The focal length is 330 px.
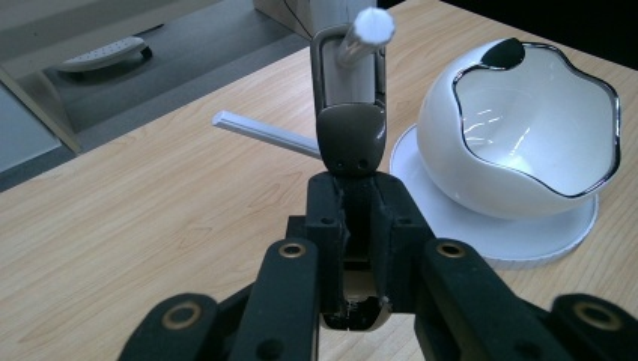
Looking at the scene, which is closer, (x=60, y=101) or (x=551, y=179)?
(x=551, y=179)

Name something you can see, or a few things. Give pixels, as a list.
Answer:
- carabiner [349, 119]

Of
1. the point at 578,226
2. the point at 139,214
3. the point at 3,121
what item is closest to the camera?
the point at 578,226

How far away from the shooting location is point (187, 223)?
0.974 ft

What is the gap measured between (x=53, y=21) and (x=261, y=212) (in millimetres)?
1240

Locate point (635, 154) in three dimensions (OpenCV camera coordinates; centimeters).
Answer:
(29.3, -2.5, 30.0)

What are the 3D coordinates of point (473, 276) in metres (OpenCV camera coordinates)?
(0.030, 0.019, 0.063)

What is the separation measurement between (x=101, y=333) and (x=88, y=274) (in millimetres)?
57

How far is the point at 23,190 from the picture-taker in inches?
13.50

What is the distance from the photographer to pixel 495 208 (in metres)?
0.219

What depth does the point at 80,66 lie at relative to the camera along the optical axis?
155.3 cm

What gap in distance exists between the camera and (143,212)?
12.18 inches

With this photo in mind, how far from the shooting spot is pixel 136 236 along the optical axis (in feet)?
0.961

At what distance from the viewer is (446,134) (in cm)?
21.3

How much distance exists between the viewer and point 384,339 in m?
0.222

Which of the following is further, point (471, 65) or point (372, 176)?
point (471, 65)

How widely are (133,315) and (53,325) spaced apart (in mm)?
62

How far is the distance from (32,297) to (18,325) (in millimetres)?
22
